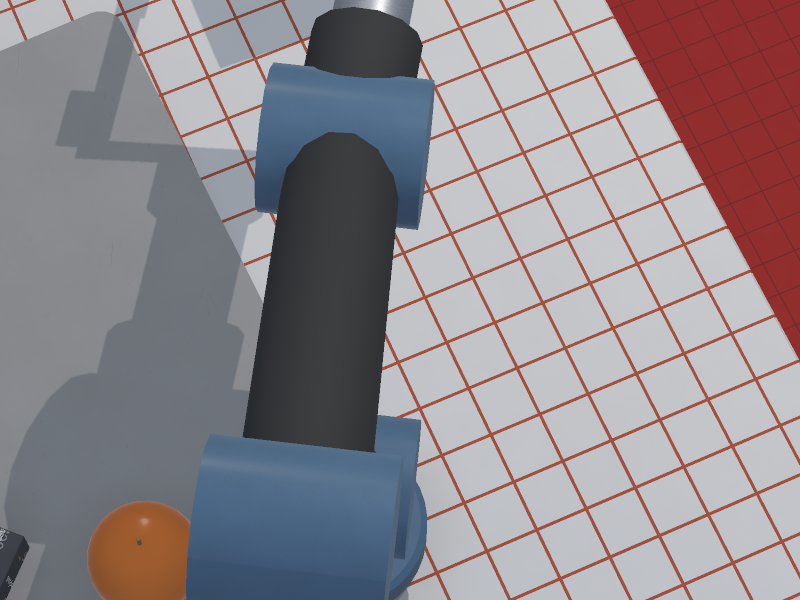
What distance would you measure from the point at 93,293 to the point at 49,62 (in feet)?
0.568

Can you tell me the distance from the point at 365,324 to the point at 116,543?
0.317m

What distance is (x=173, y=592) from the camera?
4.566 ft

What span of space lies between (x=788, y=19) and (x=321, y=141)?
1.504m

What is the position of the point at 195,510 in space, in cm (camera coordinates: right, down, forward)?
(-9.1, 9.3, 103.2)

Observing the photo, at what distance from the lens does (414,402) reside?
1.488 m

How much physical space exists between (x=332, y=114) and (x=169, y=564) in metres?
0.312

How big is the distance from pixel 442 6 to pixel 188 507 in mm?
394

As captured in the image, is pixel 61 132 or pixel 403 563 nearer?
pixel 403 563

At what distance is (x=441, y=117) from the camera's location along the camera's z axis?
156.4cm

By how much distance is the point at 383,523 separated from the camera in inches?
40.55

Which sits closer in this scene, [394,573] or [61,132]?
[394,573]

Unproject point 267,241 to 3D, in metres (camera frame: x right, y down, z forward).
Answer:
(-0.087, -0.039, 1.530)

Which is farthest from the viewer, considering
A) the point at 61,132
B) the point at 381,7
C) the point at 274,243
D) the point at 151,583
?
the point at 61,132

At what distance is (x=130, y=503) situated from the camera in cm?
141.2

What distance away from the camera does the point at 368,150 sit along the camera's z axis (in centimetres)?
123.2

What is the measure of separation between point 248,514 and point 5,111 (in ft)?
1.997

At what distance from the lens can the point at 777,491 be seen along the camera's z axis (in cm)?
146.8

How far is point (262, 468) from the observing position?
1043 mm

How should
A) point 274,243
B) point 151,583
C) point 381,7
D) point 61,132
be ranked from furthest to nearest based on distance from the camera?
1. point 61,132
2. point 151,583
3. point 381,7
4. point 274,243

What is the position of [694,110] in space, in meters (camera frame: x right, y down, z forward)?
(0.329, -0.212, 2.594)

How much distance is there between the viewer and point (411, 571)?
1415mm

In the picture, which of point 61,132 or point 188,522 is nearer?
point 188,522
